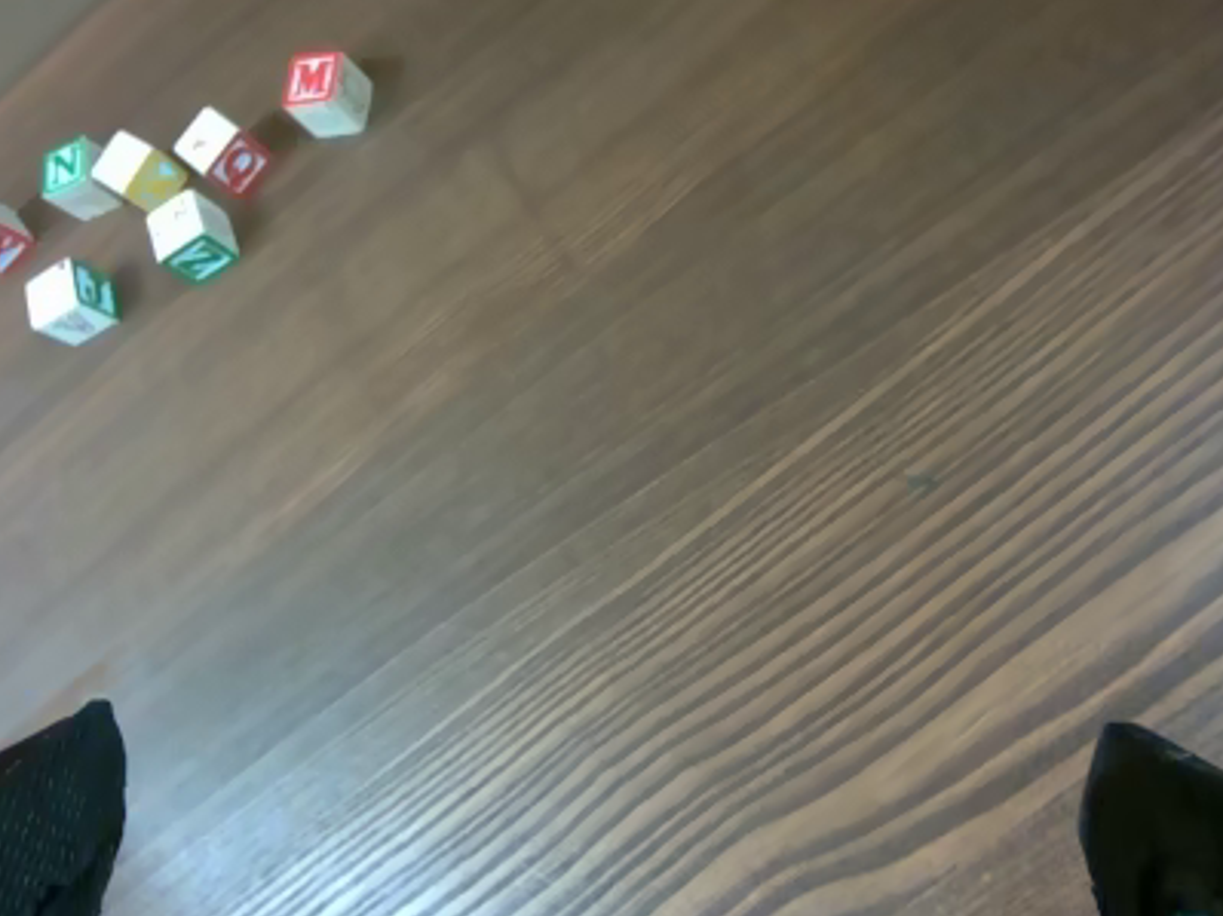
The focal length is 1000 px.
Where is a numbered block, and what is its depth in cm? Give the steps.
Pixel: (329, 90)
Endpoints: (283, 94), (369, 94)
Apparent size = 369 − 283 = 86 px
True size ≈ 4.2 cm
Distance = focal length × true size ÷ apparent size = 1000 × 4.2 ÷ 86 = 48.8 cm
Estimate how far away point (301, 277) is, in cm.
50.0
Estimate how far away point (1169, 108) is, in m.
0.380
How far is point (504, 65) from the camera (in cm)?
49.8
